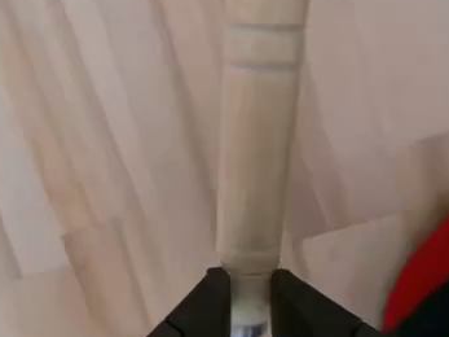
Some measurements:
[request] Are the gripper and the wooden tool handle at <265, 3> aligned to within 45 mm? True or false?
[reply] false
